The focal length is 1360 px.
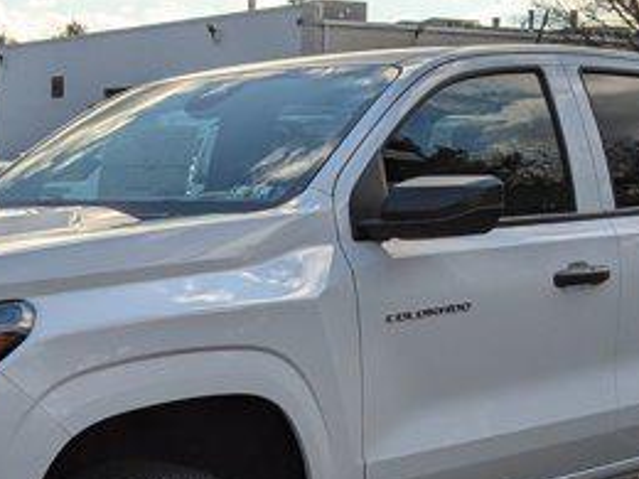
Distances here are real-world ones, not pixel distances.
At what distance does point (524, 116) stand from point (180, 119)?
1.12 m

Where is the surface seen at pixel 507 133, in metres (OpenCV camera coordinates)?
(0.60, -0.33, 4.48)

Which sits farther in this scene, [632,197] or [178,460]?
[632,197]

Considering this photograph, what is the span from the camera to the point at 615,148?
4.83 m

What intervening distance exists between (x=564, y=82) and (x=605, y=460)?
1269mm

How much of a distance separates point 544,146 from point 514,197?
0.95ft

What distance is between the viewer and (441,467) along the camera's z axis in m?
3.90

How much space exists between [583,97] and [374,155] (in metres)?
1.17

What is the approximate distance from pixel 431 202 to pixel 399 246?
0.27 meters

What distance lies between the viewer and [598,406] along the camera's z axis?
176 inches

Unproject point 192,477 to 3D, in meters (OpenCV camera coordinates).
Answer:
(-0.31, 0.58, 3.26)

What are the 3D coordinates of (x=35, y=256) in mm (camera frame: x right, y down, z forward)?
(-647, 38, 3079)

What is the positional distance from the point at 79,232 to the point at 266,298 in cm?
50

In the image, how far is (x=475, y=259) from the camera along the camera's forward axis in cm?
405

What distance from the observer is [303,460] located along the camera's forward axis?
3524mm

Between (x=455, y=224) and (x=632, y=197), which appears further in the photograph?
(x=632, y=197)

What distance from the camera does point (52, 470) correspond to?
3120mm

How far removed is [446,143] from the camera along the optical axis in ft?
13.9

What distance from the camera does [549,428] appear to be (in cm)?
426

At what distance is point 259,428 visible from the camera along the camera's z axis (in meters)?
3.55
